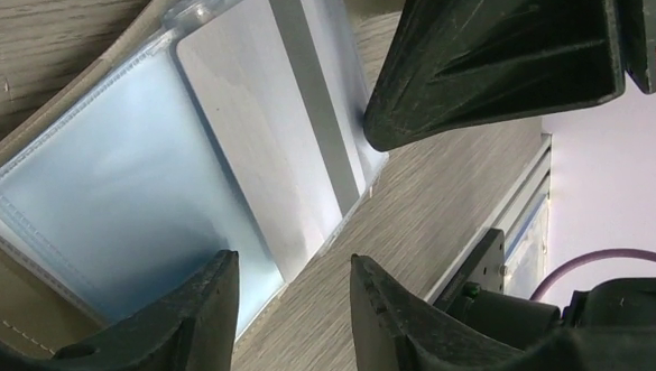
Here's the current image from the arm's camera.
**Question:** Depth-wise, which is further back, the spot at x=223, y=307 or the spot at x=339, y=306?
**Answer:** The spot at x=339, y=306

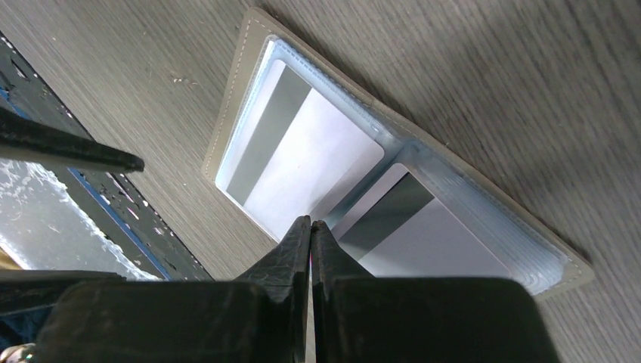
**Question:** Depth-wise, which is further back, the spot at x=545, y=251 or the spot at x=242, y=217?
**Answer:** The spot at x=242, y=217

